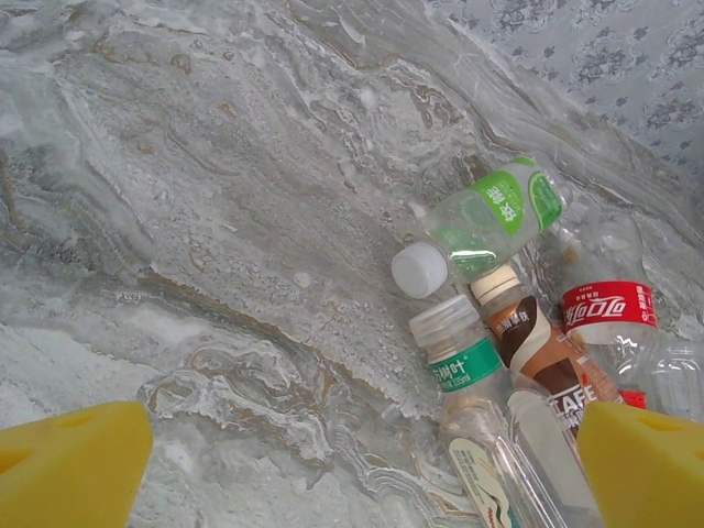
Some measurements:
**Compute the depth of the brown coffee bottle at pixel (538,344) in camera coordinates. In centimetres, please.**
27.9 cm

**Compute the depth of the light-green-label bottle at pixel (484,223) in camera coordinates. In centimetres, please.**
27.2 cm

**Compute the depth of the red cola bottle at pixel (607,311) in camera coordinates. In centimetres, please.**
30.6 cm

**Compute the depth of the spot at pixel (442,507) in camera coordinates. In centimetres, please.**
25.3 cm

